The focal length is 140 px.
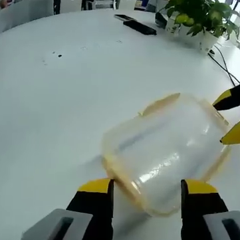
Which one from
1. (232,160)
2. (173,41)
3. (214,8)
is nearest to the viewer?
(232,160)

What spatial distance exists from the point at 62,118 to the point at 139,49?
0.33m

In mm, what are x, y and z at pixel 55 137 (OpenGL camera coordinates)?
(-103, -27, -205)

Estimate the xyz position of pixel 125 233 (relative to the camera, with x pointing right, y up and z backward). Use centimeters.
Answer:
(-0.2, -14.4, -13.8)

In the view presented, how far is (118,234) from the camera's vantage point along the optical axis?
136mm

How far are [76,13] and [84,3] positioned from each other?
2304 millimetres

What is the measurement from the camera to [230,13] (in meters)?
0.31

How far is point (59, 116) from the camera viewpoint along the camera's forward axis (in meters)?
0.23

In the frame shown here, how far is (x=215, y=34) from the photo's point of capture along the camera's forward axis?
433mm

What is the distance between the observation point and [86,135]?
0.22 meters

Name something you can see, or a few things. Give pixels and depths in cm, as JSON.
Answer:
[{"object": "potted plant", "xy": [201, 11], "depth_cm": 37.4}, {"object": "white round table", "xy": [38, 104], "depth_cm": 23.7}]

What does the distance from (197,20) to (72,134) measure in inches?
23.98

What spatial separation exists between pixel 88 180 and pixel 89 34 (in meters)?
0.48

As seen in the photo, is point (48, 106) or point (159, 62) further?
point (159, 62)

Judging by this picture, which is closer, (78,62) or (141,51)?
(78,62)

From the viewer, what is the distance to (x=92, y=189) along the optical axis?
0.10 m

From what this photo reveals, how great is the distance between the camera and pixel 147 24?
619 mm

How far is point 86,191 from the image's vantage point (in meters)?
0.10
